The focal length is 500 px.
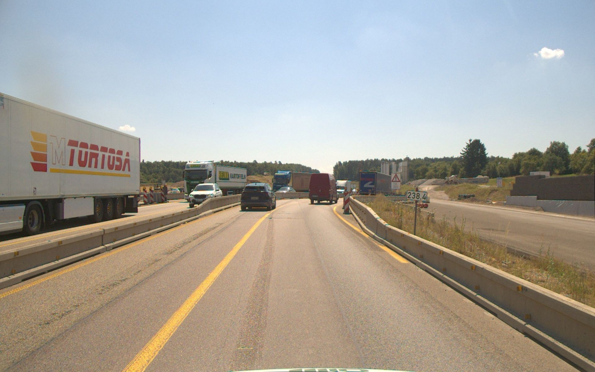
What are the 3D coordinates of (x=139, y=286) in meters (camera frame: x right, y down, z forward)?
(-2.47, 1.49, 7.60)

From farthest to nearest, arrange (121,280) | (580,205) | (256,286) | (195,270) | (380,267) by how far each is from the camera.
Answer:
(580,205)
(380,267)
(195,270)
(121,280)
(256,286)

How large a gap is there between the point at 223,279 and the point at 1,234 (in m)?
9.42

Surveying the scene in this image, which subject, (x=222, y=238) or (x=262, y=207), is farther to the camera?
(x=262, y=207)

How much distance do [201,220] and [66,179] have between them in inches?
228

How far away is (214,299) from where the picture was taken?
6600mm

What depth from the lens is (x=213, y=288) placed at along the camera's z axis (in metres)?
7.34

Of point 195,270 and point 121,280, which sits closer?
point 121,280

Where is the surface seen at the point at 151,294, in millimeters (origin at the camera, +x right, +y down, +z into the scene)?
(-2072, 1459, 6868)

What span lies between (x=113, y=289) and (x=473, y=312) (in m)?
5.01

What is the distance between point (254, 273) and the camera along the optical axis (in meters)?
8.61

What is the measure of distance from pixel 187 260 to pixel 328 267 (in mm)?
2932

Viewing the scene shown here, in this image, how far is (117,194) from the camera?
23.7m

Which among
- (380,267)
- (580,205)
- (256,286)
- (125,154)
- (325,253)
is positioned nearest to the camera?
(256,286)

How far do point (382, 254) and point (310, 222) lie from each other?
9.11 metres

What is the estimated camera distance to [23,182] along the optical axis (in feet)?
49.9

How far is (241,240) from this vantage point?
13699 mm

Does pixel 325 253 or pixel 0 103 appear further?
pixel 0 103

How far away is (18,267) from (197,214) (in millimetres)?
14698

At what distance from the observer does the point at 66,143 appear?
1825 cm

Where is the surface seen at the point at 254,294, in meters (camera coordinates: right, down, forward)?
(-0.65, 1.46, 6.88)

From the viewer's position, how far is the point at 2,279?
24.4ft

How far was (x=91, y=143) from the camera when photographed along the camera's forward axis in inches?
812
